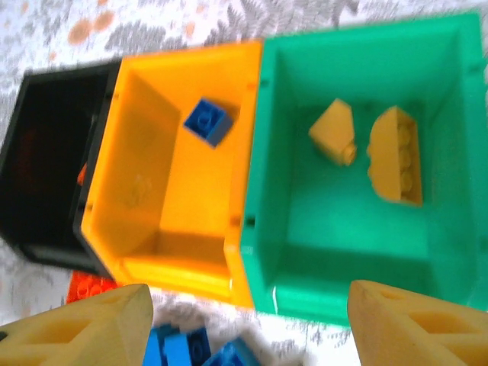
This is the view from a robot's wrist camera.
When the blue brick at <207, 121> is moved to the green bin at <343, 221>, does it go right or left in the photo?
right
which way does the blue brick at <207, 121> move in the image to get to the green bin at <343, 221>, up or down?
down
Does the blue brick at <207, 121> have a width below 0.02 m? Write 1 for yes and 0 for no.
0
